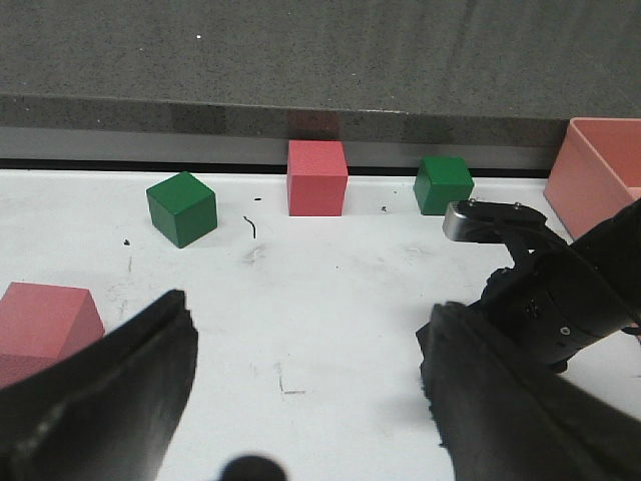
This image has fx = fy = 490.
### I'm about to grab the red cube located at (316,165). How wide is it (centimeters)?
6.1 centimeters

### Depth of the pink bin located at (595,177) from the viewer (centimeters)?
51.2 centimeters

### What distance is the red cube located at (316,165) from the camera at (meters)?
0.516 meters

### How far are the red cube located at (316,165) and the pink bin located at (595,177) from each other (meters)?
0.288 meters

